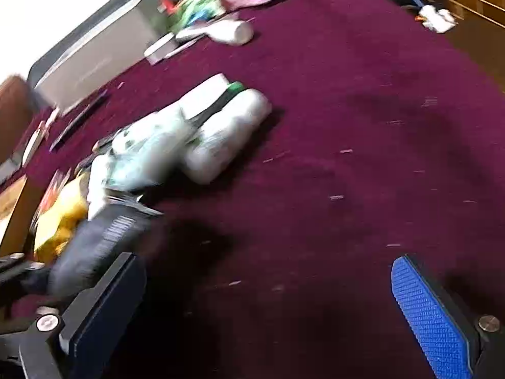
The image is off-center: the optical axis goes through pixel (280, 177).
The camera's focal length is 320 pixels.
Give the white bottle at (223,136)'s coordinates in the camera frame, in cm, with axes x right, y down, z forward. (-3.2, -2.6, 23.4)
